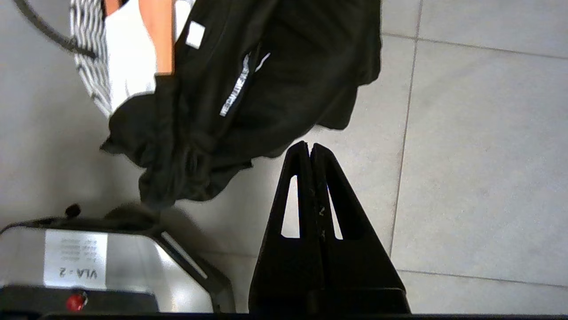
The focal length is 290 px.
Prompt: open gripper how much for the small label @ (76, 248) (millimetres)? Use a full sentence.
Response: Side to side, the width of the small label @ (76, 248) is about 100 millimetres.

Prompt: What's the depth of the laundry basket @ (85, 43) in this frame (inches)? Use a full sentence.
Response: From the lens, the laundry basket @ (85, 43) is about 15.5 inches away.

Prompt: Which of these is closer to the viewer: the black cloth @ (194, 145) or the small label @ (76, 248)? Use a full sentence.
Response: For the black cloth @ (194, 145) versus the small label @ (76, 248), closer to the camera is the black cloth.

